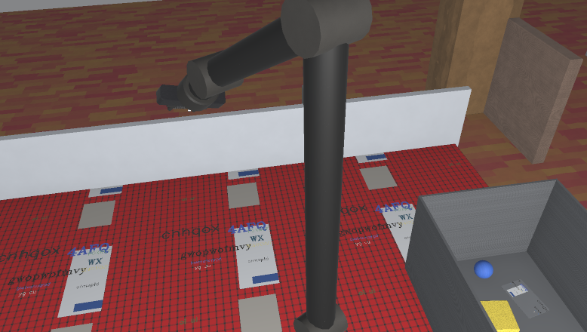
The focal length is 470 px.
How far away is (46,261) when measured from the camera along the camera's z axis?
3.639ft

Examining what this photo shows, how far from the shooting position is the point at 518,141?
100.68 inches

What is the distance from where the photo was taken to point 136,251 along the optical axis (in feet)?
3.700

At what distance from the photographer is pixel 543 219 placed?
102.2 cm

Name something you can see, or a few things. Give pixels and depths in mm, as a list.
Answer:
- ball (483,268): 1019 mm

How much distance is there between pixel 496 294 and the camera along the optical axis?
3.305 feet

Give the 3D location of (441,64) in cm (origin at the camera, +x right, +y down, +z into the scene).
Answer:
(86.7, -59.4, 273.1)

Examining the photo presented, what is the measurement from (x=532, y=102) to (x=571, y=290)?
168.8cm

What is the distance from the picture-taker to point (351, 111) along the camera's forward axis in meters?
1.308

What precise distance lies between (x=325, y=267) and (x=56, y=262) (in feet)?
2.364

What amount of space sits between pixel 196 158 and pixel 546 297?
920 millimetres

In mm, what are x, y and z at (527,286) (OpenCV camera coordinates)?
(510, 262, 1023)

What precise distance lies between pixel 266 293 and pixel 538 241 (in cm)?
61.7

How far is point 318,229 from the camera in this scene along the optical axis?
672mm

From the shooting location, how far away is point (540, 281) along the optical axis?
3.384ft

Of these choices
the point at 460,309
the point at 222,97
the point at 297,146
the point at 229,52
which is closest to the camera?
the point at 229,52

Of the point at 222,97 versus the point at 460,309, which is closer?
the point at 460,309
